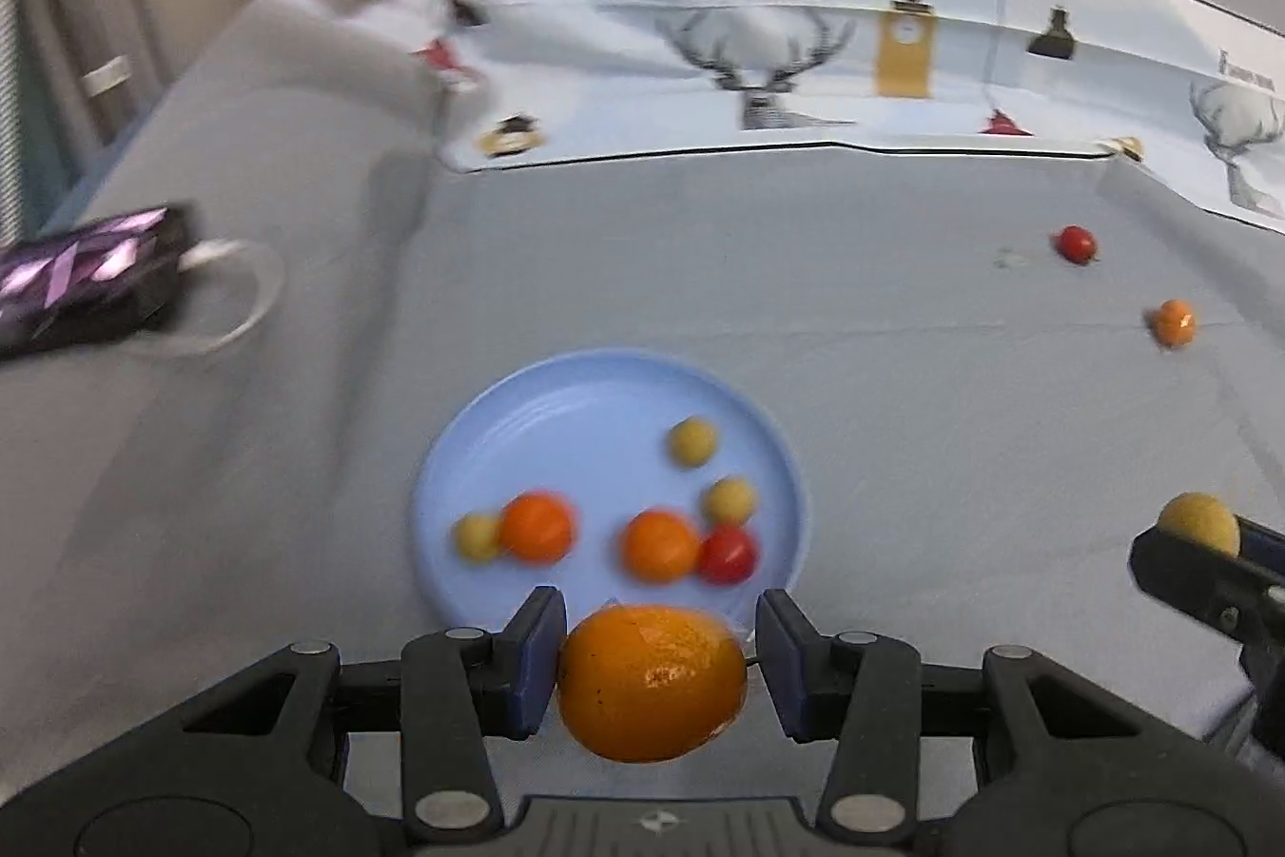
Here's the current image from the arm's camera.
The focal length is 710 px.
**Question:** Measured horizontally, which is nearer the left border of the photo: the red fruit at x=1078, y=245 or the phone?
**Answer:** The phone.

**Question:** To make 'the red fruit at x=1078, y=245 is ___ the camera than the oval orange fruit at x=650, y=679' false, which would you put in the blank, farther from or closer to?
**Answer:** Closer to.

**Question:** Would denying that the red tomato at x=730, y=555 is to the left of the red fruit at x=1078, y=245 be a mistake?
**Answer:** Yes.

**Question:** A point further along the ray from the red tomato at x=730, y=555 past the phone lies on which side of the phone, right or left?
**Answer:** Left.

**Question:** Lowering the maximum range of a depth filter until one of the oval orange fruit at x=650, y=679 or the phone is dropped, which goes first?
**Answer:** The phone.

